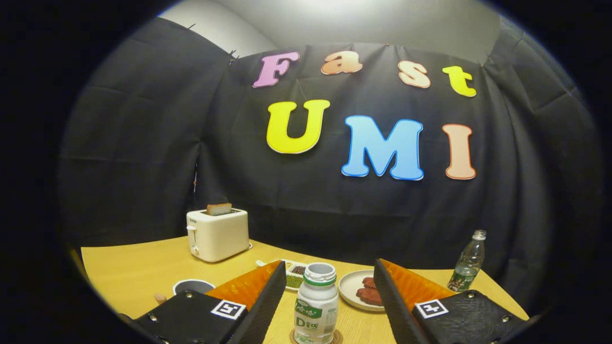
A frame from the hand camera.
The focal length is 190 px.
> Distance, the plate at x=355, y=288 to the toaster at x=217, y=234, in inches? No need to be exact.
19 inches
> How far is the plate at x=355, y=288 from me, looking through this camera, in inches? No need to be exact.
15 inches
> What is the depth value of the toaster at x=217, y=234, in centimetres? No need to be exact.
56 centimetres
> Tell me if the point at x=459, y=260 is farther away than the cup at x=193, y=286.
yes
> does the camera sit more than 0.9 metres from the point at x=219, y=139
yes
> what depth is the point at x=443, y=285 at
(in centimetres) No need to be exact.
34 centimetres
